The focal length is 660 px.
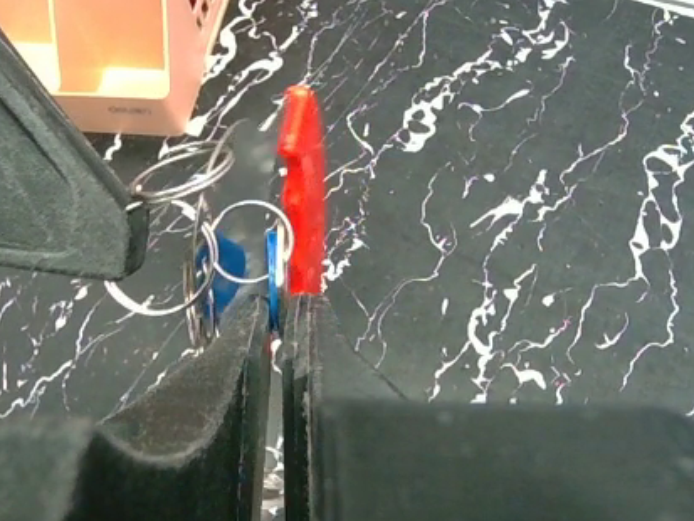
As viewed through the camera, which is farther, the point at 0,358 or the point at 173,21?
the point at 173,21

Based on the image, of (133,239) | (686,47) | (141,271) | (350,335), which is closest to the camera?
(133,239)

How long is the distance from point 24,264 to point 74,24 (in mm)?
385

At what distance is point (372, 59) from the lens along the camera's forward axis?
0.489m

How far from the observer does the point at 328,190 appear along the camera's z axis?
0.437m

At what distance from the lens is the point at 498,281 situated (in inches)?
15.69

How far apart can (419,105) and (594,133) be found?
0.388 ft

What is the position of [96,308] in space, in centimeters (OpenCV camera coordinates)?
(-15.8, 3.0, 41.3)

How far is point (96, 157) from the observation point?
135mm

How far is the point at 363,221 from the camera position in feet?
1.396

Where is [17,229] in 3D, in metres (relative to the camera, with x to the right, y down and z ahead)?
(-0.064, -0.006, 0.125)

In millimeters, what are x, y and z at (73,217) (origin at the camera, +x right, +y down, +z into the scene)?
(-54, -8, 128)

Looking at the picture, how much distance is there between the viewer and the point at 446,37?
1.615ft

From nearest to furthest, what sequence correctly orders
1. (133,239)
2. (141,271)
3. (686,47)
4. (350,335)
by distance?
1. (133,239)
2. (350,335)
3. (141,271)
4. (686,47)

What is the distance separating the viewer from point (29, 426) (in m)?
0.034

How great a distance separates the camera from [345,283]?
1.333 feet

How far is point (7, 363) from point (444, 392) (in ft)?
0.869

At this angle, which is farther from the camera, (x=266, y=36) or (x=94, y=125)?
(x=266, y=36)

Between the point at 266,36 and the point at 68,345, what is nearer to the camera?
the point at 68,345

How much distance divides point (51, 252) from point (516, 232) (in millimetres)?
329

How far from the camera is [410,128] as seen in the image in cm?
45.6

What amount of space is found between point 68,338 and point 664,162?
0.393 meters

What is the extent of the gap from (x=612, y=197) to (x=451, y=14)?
0.192 m
